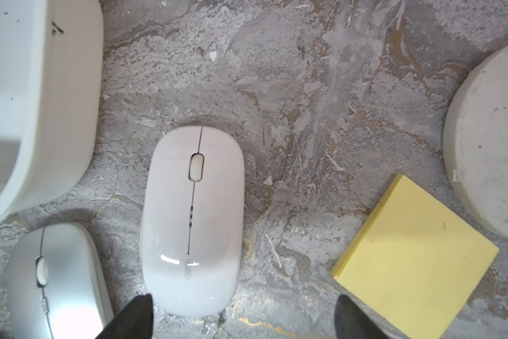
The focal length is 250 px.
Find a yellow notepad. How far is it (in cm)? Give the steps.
Pixel: (414, 262)
Edges: (363, 224), (466, 300)
Span in the image = sqrt((466 - 363)^2 + (300 - 224)^2) = 128 px
Actual span ≈ 7.9 cm
Distance from the camera = focal length * actual span / span in the image = 250 * 7.9 / 128 = 15.4 cm
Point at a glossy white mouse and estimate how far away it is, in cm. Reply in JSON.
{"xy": [59, 302], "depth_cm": 14.7}
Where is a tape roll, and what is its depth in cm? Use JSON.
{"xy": [493, 112], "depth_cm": 15.4}
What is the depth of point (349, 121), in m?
0.166
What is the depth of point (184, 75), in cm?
16.8
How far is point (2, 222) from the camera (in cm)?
17.2
